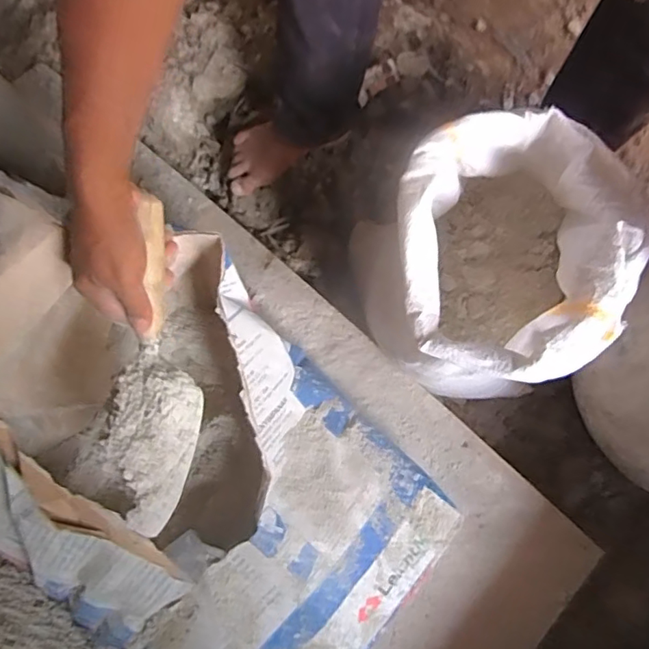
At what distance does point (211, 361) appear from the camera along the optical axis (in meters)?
0.651

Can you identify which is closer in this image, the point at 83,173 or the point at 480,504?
the point at 83,173

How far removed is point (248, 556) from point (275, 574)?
0.033 m

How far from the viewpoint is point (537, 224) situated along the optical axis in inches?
28.17

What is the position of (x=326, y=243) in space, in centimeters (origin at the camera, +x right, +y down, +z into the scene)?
(0.3, -13.3, 87.0)

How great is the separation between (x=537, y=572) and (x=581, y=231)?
1.468ft

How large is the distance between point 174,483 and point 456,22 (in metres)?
0.938

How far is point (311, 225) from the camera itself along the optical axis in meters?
0.872

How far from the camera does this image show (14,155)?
0.704m

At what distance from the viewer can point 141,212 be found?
18.12 inches

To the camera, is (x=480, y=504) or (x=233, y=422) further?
(x=480, y=504)

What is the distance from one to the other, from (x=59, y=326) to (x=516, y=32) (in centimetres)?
94.7

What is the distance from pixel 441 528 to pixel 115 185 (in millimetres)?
497

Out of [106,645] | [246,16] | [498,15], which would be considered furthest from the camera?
[498,15]

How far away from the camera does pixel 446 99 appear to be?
97.5cm

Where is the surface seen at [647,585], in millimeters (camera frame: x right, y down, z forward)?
(453, 367, 748)

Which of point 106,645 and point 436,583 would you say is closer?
point 106,645

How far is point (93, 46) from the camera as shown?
0.357m

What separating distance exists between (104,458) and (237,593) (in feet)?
0.694

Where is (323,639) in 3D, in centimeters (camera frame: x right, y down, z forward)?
(-0.1, 33.3, 56.3)

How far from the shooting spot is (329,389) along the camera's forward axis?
657 millimetres

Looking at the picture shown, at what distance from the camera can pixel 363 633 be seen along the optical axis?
1.899 ft

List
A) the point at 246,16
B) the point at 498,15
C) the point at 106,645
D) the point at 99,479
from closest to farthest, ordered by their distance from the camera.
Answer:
the point at 106,645 → the point at 99,479 → the point at 246,16 → the point at 498,15
